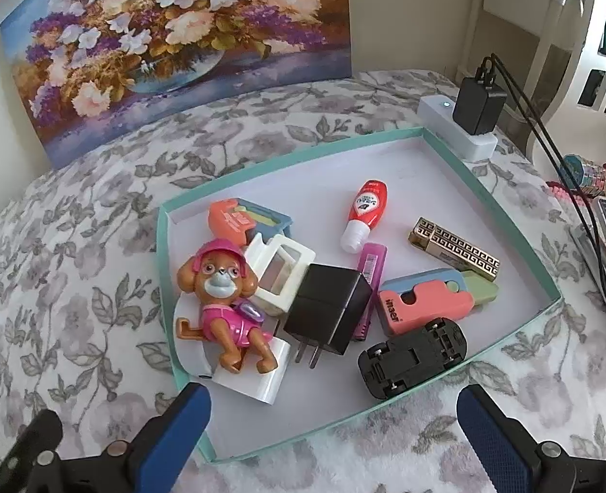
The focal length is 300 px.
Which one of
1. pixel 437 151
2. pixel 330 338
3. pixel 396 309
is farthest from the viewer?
pixel 437 151

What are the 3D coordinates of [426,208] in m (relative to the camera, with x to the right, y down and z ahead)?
(0.118, -0.040, 0.269)

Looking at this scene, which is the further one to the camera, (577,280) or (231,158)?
(231,158)

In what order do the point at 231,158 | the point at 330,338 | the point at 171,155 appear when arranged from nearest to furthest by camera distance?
the point at 330,338 < the point at 231,158 < the point at 171,155

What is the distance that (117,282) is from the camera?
10.31 inches

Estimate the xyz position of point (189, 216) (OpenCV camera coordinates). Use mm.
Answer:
(-117, -33, 291)

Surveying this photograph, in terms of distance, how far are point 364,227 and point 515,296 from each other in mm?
147

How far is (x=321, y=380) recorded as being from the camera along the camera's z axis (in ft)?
0.626

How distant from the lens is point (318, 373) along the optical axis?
0.194 meters

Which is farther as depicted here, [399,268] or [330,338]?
[399,268]

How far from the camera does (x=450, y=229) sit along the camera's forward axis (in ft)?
0.831

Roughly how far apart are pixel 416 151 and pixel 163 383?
1.131 feet

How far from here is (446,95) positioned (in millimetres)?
418

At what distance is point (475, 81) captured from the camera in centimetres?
25.9

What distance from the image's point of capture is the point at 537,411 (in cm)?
15.2

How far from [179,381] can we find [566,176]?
1.734ft

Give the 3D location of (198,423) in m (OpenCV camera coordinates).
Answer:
(-0.040, 0.061, 0.088)

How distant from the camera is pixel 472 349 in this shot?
0.620 ft

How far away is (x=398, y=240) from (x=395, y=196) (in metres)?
0.053

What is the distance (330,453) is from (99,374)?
8.47 inches

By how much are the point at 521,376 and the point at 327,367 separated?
0.518 ft

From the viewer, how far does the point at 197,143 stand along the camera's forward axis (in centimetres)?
37.7

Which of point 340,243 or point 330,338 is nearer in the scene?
point 330,338
